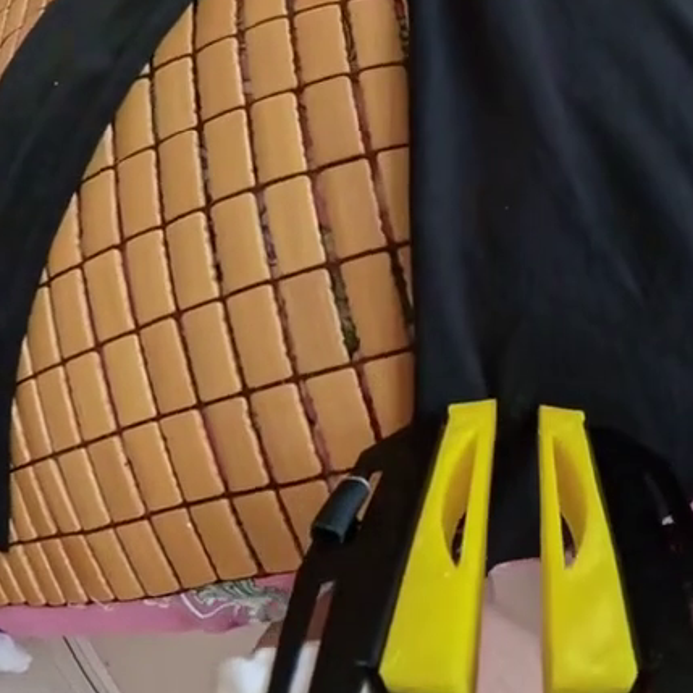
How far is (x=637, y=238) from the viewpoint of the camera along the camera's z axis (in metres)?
0.17

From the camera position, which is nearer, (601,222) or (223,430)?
(601,222)

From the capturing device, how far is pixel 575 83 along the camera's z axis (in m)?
0.17

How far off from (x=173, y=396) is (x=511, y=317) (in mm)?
162

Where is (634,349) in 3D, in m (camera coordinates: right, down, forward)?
(0.121, -0.001, 0.168)

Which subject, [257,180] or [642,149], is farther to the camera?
[257,180]

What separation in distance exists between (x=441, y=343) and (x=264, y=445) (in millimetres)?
93

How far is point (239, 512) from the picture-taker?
0.705 feet

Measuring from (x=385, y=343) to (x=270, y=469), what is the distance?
7.9 centimetres

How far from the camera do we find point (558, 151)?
6.86 inches

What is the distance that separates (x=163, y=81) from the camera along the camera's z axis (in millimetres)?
221

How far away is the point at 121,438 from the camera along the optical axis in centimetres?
23.1

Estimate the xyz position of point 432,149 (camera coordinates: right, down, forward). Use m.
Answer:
(0.031, -0.084, 0.184)

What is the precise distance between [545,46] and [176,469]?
0.26 meters

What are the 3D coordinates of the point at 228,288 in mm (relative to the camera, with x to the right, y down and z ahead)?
(-55, -26, 213)

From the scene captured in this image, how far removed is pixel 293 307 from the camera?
205 millimetres

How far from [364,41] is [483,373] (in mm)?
167

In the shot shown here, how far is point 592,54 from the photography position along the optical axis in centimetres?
17.0

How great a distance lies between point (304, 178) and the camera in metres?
0.20

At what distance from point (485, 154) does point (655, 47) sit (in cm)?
10.8
